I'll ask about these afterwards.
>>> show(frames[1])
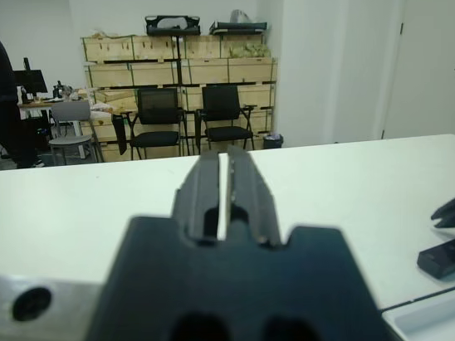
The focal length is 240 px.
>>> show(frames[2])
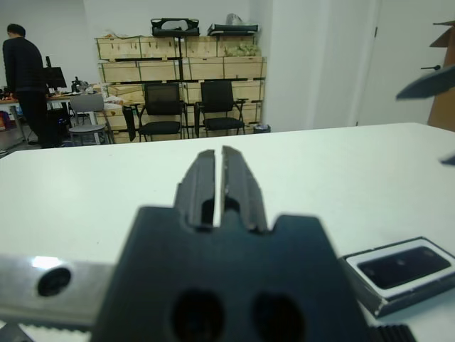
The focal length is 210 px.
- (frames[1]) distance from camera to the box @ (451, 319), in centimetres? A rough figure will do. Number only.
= 20
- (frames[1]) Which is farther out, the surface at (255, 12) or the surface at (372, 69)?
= surface at (255, 12)
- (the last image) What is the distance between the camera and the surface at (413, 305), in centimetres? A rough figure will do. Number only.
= 17
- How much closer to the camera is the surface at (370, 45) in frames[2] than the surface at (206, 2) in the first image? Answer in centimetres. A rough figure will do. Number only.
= 75
